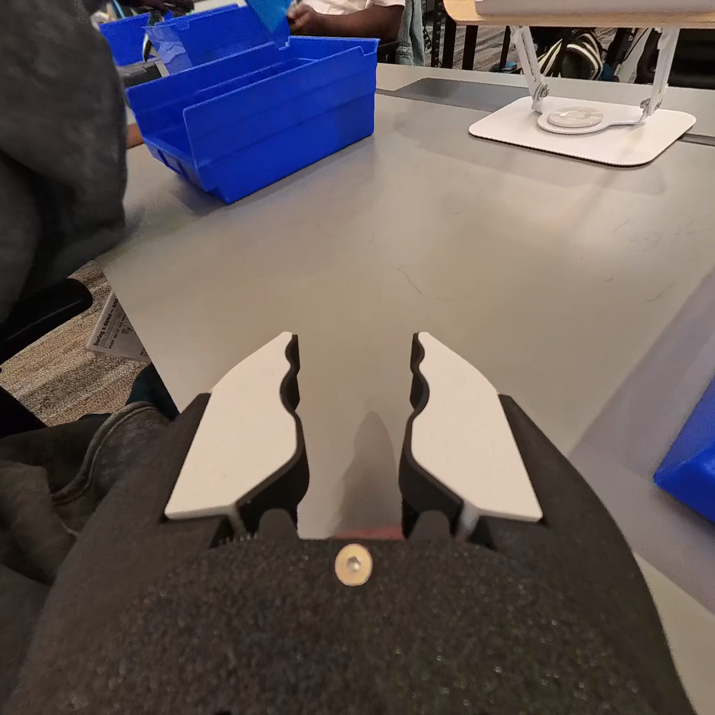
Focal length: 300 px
Operator: What's the z-distance of the grey sleeve at (50,155) from the camera in inches? Reply in plain English.
Robot: Around 10.7 in.
Operator: Which is the more distant of the blue bin at (267,112) and the grey table at (445,240)? Reply in plain English.
Robot: The blue bin.
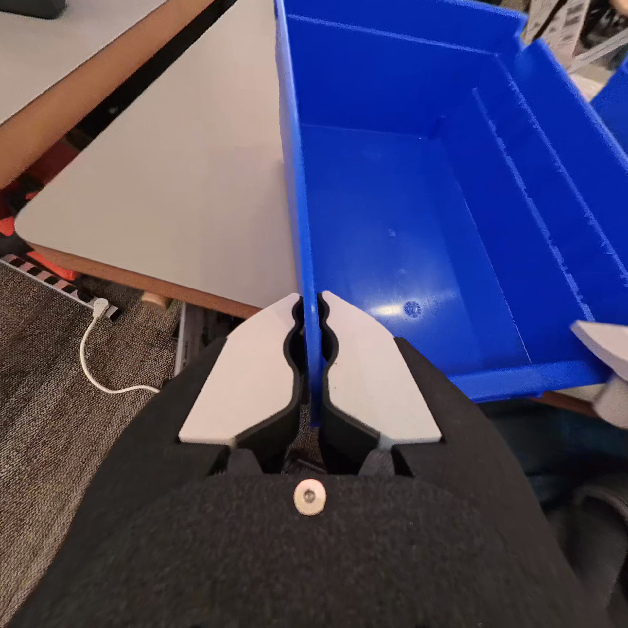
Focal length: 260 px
Operator: What's the z-distance of the large empty blue bin at (424,203) from the camera in inches? Reply in plain English.
Robot: Around 10.2 in.
Operator: Which is the more distant of point (375,322) and the pale grey table at (163,176)? Reply in plain English.
Robot: The pale grey table at (163,176).
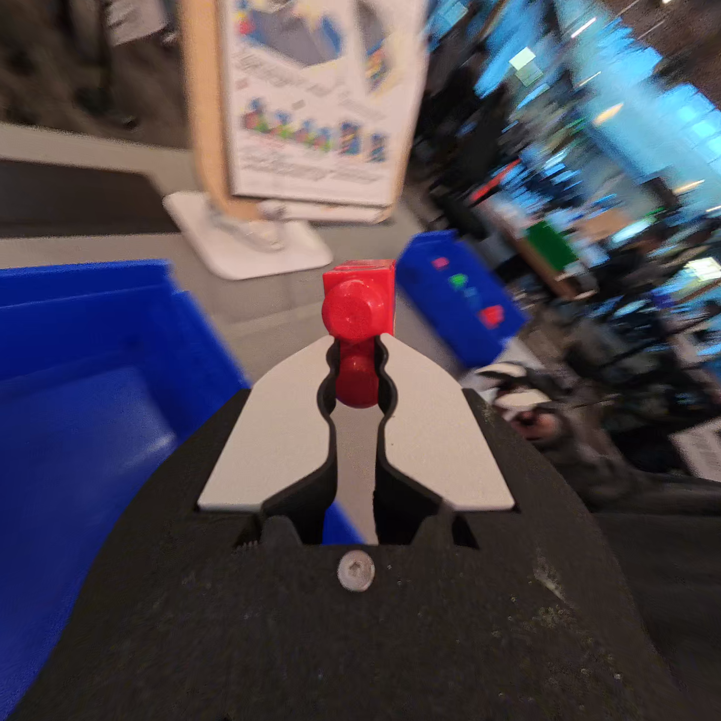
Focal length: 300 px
Operator: What's the z-distance of the red two-stud block at (357,300) from the camera in inches? Reply in plain English.
Robot: Around 4.8 in.
Operator: Which is the more distant of point (55,384) and point (38,543)? Reply in plain English.
Robot: Point (55,384).
